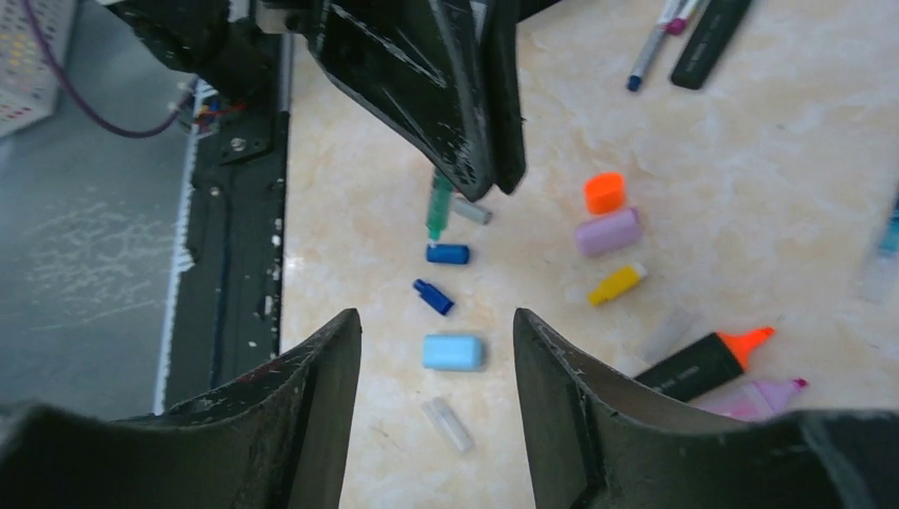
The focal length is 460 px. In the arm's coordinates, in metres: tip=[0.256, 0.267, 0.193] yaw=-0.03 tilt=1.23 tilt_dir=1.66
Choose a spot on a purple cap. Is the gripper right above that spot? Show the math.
Purple cap: at (613, 230)
Where the gripper would land: (523, 373)
Error right in the image ≈ 0.067 m
Error up in the image ≈ 0.088 m
Image right, in the arm's axes = (cos(yaw), sin(yaw)) = (cos(-0.03), sin(-0.03)) = (1.000, -0.030)
Image up, in the arm's axes = (-sin(yaw), cos(yaw)) = (0.030, 1.000)
Move = error right × image right + error up × image up = 0.067 × (1.000, -0.030) + 0.088 × (0.030, 1.000) = (0.070, 0.086) m
Goal = tip + move = (0.256, 0.267) + (0.070, 0.086) = (0.326, 0.353) m
Distance to move = √(0.070² + 0.086²) = 0.111 m
Lined up (within 0.02 m)? 0.111 ≥ 0.02, so no
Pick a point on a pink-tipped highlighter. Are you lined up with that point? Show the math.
Pink-tipped highlighter: at (757, 400)
Where the gripper would land: (523, 373)
Error right in the image ≈ 0.132 m
Error up in the image ≈ -0.020 m
Image right, in the arm's axes = (cos(yaw), sin(yaw)) = (cos(-0.03), sin(-0.03)) = (1.000, -0.030)
Image up, in the arm's axes = (-sin(yaw), cos(yaw)) = (0.030, 1.000)
Move = error right × image right + error up × image up = 0.132 × (1.000, -0.030) + (-0.020) × (0.030, 1.000) = (0.131, -0.024) m
Goal = tip + move = (0.256, 0.267) + (0.131, -0.024) = (0.387, 0.243) m
Distance to move = √(0.131² + (-0.024)²) = 0.133 m
Lined up (within 0.02 m)? 0.133 ≥ 0.02, so no
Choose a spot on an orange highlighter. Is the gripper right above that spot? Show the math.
Orange highlighter: at (709, 363)
Where the gripper would land: (523, 373)
Error right in the image ≈ 0.111 m
Error up in the image ≈ 0.000 m
Image right, in the arm's axes = (cos(yaw), sin(yaw)) = (cos(-0.03), sin(-0.03)) = (1.000, -0.030)
Image up, in the arm's axes = (-sin(yaw), cos(yaw)) = (0.030, 1.000)
Move = error right × image right + error up × image up = 0.111 × (1.000, -0.030) + 0.000 × (0.030, 1.000) = (0.111, -0.003) m
Goal = tip + move = (0.256, 0.267) + (0.111, -0.003) = (0.367, 0.264) m
Distance to move = √(0.111² + (-0.003)²) = 0.111 m
Lined up (within 0.02 m)? 0.111 ≥ 0.02, so no
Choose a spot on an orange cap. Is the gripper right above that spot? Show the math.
Orange cap: at (603, 188)
Where the gripper would land: (523, 373)
Error right in the image ≈ 0.064 m
Error up in the image ≈ 0.114 m
Image right, in the arm's axes = (cos(yaw), sin(yaw)) = (cos(-0.03), sin(-0.03)) = (1.000, -0.030)
Image up, in the arm's axes = (-sin(yaw), cos(yaw)) = (0.030, 1.000)
Move = error right × image right + error up × image up = 0.064 × (1.000, -0.030) + 0.114 × (0.030, 1.000) = (0.067, 0.112) m
Goal = tip + move = (0.256, 0.267) + (0.067, 0.112) = (0.323, 0.379) m
Distance to move = √(0.067² + 0.112²) = 0.131 m
Lined up (within 0.02 m)? 0.131 ≥ 0.02, so no
